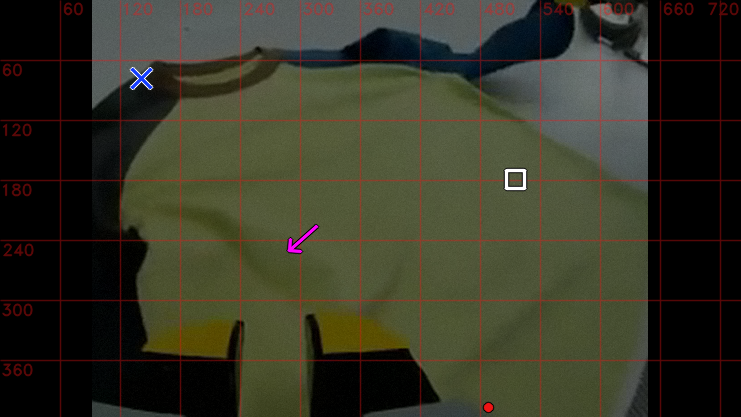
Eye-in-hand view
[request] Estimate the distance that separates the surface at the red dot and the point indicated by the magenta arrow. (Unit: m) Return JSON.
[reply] {"value_m": 0.131}
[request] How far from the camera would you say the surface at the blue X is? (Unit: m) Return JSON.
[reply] {"value_m": 0.282}
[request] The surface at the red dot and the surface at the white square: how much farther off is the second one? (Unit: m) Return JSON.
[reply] {"value_m": 0.123}
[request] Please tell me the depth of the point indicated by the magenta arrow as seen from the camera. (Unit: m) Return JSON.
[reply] {"value_m": 0.199}
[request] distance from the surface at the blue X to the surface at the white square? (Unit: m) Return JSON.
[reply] {"value_m": 0.328}
